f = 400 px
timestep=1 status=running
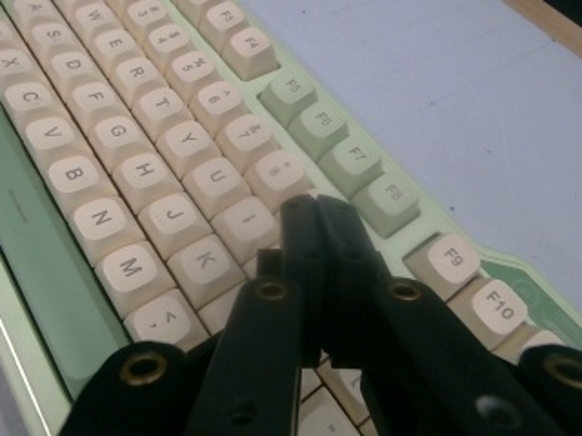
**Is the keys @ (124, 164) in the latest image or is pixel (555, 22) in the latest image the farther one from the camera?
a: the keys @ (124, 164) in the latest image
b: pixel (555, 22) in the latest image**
b: pixel (555, 22) in the latest image

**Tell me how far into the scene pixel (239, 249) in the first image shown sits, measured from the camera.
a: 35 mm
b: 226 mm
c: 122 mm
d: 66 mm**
c: 122 mm

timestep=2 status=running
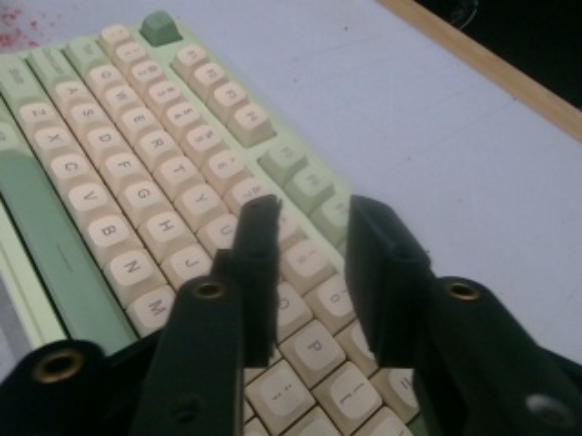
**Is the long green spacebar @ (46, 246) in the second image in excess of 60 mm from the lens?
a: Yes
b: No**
a: Yes

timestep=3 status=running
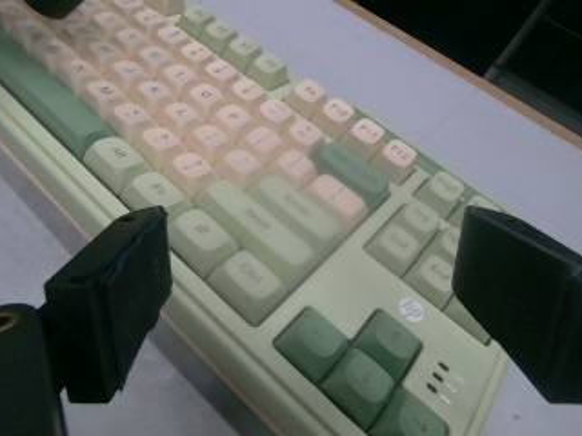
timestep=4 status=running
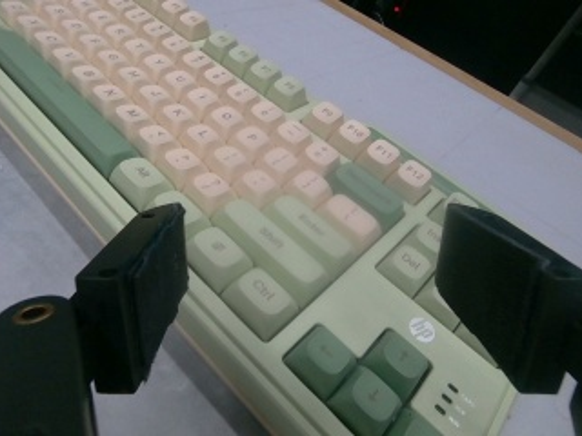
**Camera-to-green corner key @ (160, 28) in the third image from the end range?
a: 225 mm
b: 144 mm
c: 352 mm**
a: 225 mm

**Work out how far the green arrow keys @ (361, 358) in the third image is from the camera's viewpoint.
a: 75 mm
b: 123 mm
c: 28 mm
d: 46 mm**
b: 123 mm

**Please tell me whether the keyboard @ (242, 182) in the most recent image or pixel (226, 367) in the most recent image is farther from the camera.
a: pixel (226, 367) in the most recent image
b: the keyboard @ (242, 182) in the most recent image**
b: the keyboard @ (242, 182) in the most recent image

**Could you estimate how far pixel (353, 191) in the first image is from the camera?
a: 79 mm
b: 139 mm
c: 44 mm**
b: 139 mm

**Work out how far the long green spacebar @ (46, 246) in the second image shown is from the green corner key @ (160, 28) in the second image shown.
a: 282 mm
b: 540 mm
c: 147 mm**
c: 147 mm

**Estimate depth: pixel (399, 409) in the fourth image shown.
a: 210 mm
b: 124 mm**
b: 124 mm

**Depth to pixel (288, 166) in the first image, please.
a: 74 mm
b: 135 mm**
b: 135 mm

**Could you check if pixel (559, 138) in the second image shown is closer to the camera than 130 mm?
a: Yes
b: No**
b: No

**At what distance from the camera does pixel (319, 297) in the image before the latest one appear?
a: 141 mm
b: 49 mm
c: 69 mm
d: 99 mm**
a: 141 mm

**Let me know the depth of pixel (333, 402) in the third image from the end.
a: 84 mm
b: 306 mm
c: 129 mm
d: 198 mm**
c: 129 mm

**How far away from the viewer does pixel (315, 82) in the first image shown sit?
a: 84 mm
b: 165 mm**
b: 165 mm

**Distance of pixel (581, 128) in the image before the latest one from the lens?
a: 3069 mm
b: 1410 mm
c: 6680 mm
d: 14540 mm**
b: 1410 mm

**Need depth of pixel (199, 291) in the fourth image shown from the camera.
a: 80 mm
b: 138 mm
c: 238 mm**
b: 138 mm

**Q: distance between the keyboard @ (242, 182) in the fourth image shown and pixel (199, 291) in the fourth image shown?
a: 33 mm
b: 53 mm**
b: 53 mm

